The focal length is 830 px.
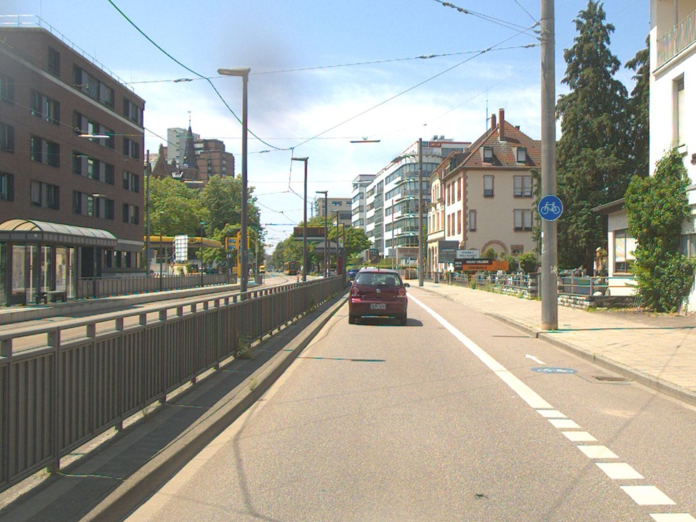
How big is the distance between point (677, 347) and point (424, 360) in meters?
4.92

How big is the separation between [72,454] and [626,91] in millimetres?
44844

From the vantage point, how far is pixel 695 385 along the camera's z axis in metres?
10.6

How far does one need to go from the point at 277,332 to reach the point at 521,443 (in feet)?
38.1

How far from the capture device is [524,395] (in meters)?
10.4

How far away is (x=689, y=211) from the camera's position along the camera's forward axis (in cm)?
2273

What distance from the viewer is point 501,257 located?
7400cm

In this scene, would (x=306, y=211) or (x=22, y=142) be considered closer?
(x=306, y=211)

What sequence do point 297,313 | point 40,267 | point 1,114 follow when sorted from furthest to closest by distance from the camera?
point 1,114, point 40,267, point 297,313

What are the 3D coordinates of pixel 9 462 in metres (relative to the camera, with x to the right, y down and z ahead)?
(-1.95, 1.11, 4.97)

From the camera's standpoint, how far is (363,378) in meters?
12.0

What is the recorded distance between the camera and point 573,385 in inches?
449

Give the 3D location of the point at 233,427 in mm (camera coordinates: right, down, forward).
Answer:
(-1088, 1522, 8109)

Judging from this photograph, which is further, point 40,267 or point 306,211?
point 40,267

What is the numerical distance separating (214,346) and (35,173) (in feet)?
166

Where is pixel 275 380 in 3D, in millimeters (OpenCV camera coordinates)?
(-982, 1549, 11421)

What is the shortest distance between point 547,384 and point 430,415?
339 cm

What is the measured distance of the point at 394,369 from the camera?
513 inches

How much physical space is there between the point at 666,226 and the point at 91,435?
68.9 ft

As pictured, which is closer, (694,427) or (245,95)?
(694,427)

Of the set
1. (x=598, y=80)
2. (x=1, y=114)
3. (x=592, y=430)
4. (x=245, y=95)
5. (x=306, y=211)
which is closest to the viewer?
(x=592, y=430)

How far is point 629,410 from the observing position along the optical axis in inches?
373

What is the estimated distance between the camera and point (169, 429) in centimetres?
736
